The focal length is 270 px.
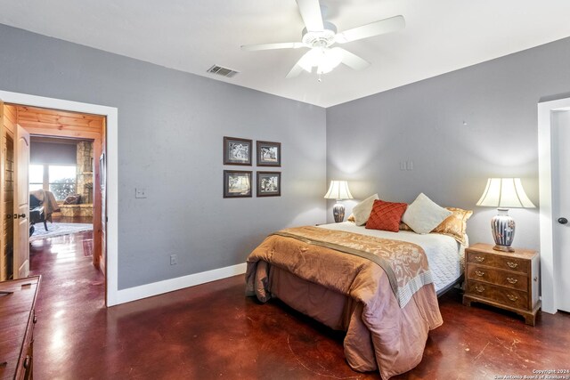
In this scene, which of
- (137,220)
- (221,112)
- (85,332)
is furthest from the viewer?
(221,112)

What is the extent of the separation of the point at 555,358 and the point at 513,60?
9.23ft

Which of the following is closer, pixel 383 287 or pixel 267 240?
pixel 383 287

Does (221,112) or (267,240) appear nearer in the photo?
(267,240)

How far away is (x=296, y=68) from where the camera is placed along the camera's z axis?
8.31ft

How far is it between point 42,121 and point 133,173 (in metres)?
2.18

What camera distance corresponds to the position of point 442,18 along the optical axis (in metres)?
2.29

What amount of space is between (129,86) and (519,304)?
4460 millimetres

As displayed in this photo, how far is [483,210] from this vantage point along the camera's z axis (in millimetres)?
3168

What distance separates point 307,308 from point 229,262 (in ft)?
5.36

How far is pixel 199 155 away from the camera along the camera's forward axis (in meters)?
3.52

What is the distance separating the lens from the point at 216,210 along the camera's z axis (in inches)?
145

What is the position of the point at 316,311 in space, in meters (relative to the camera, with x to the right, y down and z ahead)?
(0.28, 1.07, 2.43)

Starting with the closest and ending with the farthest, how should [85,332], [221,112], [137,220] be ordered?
1. [85,332]
2. [137,220]
3. [221,112]

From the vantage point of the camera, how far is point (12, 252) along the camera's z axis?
3.23 meters

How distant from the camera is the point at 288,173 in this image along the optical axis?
4453mm

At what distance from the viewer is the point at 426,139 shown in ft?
12.1

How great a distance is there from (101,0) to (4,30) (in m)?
1.10

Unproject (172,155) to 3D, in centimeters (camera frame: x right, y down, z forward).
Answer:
(-136, -42, 330)

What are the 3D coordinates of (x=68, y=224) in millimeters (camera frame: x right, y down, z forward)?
(-6758, 1082, 8555)

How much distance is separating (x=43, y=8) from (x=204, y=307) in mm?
2953

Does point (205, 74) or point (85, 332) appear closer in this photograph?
point (85, 332)

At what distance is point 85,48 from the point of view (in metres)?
2.73
